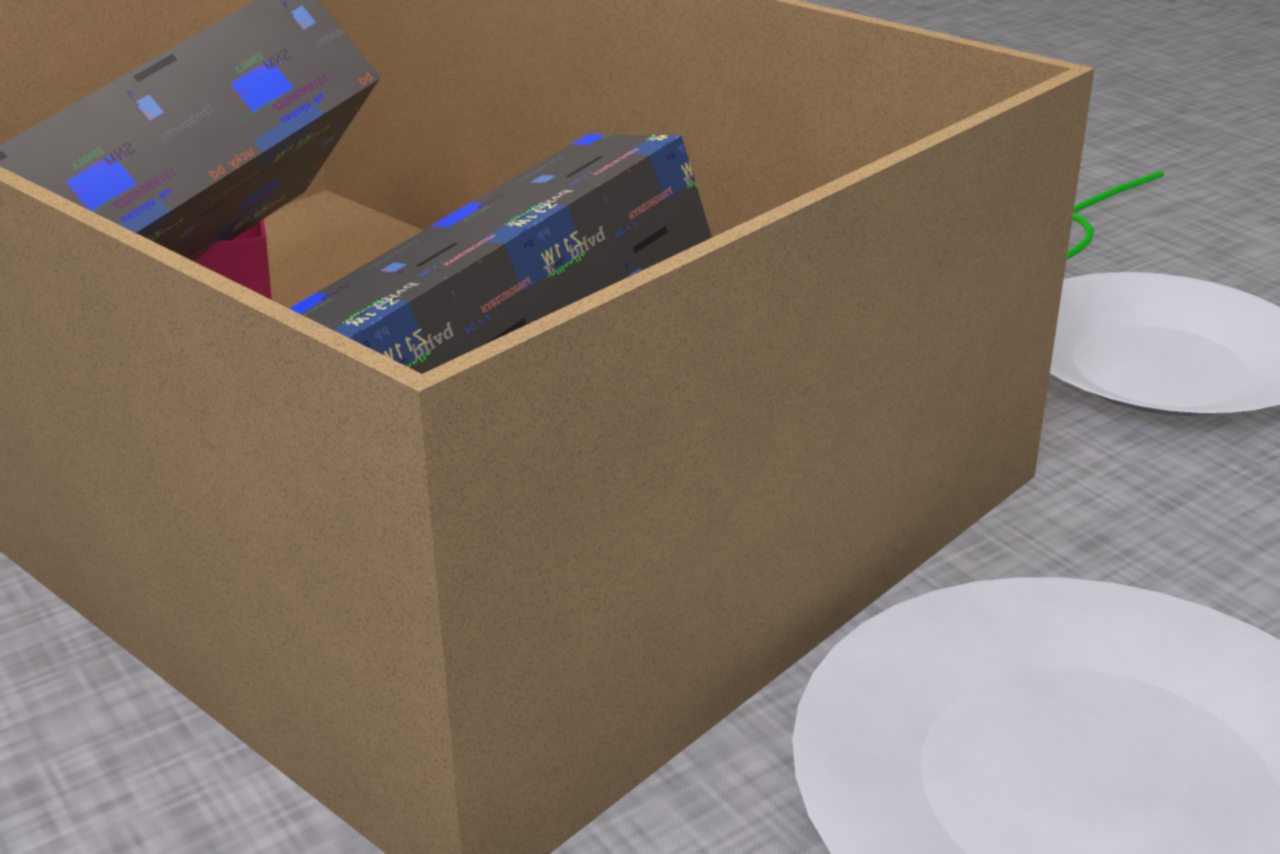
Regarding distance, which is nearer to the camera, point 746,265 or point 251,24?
point 746,265

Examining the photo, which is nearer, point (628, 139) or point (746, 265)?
point (746, 265)

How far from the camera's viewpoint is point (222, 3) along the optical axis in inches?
40.78

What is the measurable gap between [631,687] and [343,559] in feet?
0.431

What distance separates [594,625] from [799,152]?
0.363 m

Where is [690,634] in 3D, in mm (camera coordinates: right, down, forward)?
(20, 82, 611)

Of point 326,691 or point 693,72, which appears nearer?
point 326,691

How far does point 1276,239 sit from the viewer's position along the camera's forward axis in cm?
107.5

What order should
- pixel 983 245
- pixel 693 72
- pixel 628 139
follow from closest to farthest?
pixel 983 245
pixel 628 139
pixel 693 72

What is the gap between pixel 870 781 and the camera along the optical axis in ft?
1.993

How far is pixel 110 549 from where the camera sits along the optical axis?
0.663m

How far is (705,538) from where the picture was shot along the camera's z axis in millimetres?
595

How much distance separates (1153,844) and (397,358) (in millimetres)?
354

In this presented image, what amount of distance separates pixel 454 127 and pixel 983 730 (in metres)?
0.566

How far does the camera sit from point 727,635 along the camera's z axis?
0.633 m

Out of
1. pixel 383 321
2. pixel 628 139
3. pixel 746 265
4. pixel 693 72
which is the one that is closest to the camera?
pixel 746 265

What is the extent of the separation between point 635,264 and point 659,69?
0.197 meters

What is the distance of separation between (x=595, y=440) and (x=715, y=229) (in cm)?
39.6

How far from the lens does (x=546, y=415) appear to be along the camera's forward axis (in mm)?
498

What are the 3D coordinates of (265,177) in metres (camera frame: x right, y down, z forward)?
(-0.192, -0.128, 0.795)

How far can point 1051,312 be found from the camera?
2.494 ft

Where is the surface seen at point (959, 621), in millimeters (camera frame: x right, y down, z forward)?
(142, 87, 691)

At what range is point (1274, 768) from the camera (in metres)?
0.621
